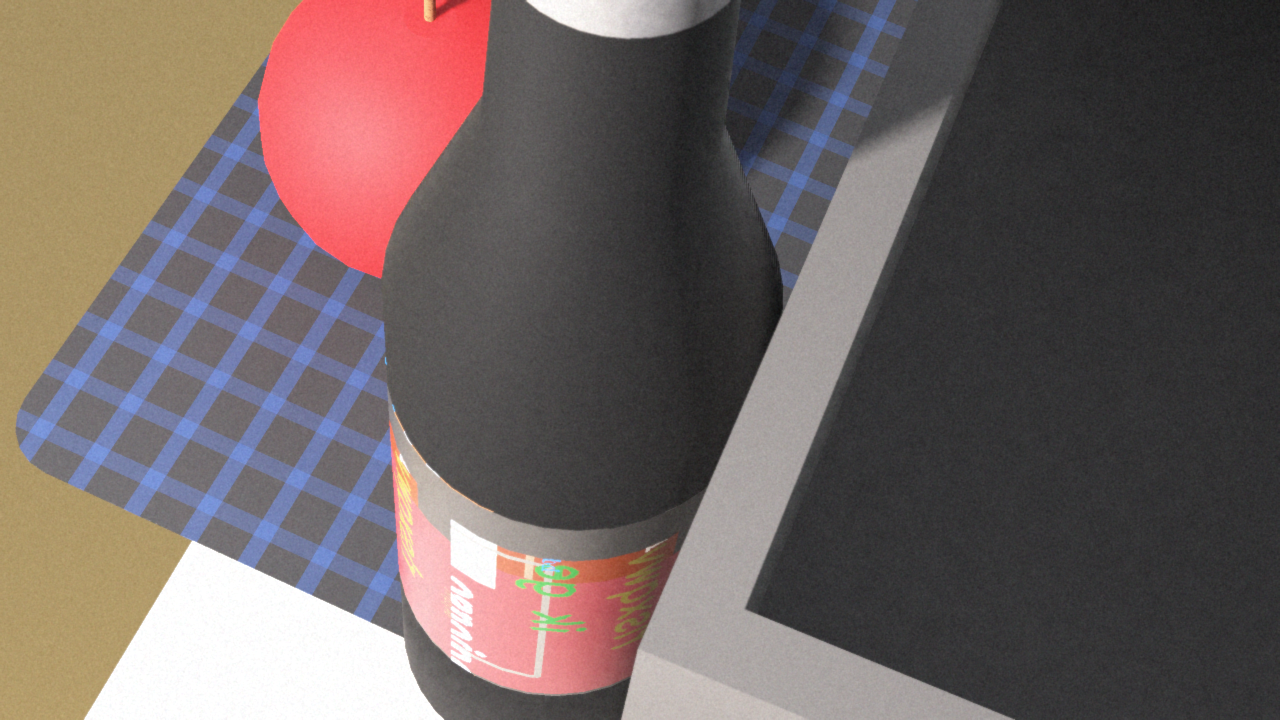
Q1. Pixel column 1084, row 714 — depth?
1) 0.400 m 2) 0.205 m
A1. 1)

Q2. Say which is nearer to the lens: pixel column 295, row 2 or pixel column 641, row 270.
1) pixel column 641, row 270 2) pixel column 295, row 2
A2. 1)

Q3. I'd like the distance from the camera to pixel column 147, row 28.
1) 1.506 m 2) 0.808 m
A3. 1)

